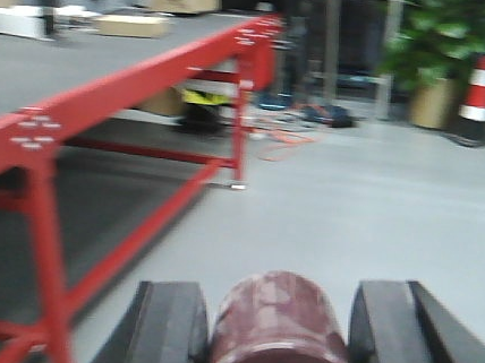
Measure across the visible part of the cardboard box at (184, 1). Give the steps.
Actual span ~ 34.4 cm
Edges: (147, 1), (220, 1)
Apparent span = 220 - 147 = 73 px
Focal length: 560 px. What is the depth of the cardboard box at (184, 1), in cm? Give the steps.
Depth = focal length * actual span / apparent span = 560 * 34.4 / 73 = 263.9 cm
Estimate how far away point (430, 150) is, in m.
3.03
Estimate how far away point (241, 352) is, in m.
0.09
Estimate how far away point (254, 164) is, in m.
2.83
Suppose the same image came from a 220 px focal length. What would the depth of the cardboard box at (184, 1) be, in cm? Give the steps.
Depth = focal length * actual span / apparent span = 220 * 34.4 / 73 = 103.7 cm
